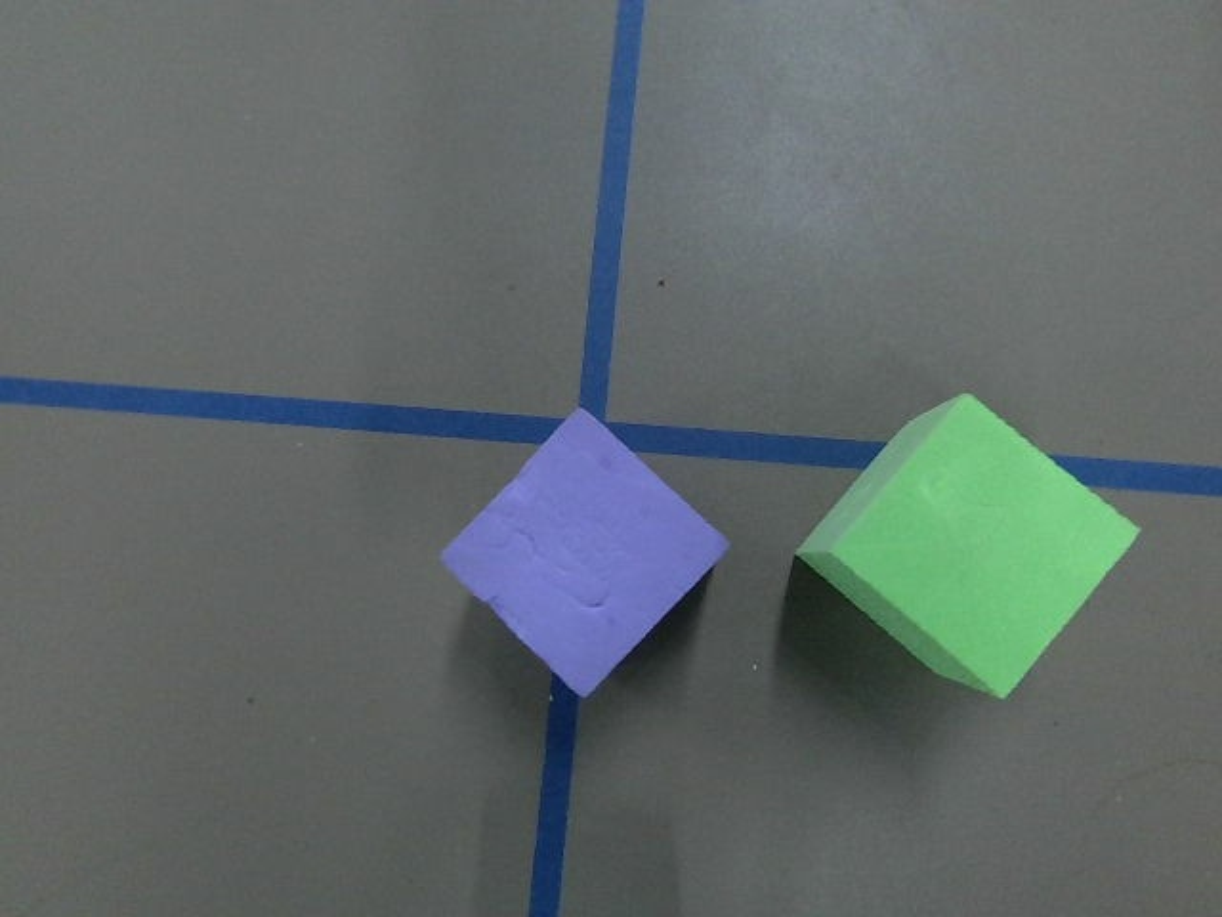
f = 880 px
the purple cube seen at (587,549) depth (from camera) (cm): 24.9
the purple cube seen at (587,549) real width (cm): 5.7
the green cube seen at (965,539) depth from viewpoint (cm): 24.1
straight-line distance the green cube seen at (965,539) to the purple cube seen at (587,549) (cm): 10.4
